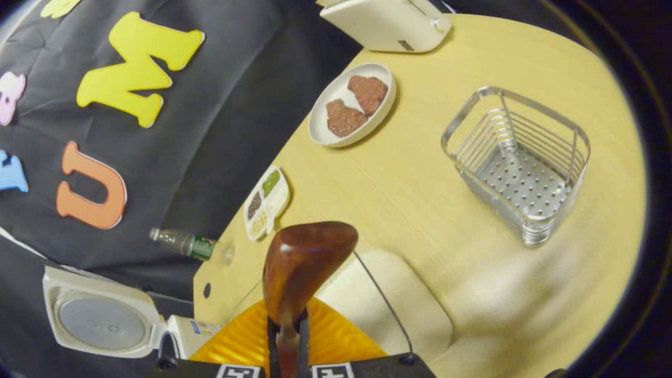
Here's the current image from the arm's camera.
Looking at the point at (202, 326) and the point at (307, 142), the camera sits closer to the point at (202, 326).
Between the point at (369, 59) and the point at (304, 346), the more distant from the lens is the point at (369, 59).
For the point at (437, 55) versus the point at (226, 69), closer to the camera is the point at (437, 55).
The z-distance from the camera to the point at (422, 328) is 18.3 centimetres.
